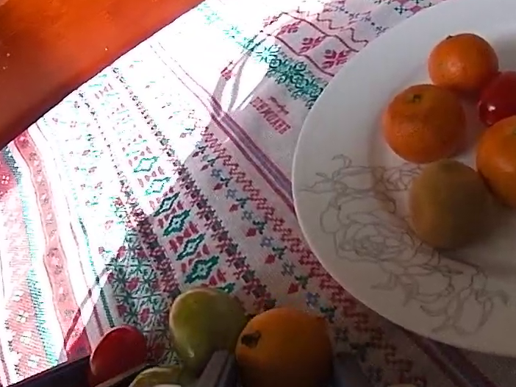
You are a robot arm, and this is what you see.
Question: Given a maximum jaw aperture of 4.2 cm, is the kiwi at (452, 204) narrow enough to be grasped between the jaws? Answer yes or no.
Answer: yes

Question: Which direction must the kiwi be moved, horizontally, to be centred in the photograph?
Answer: left

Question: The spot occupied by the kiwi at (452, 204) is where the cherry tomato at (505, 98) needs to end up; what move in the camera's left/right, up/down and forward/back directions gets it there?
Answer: 3.2 cm left / 4.2 cm down / 2.7 cm back

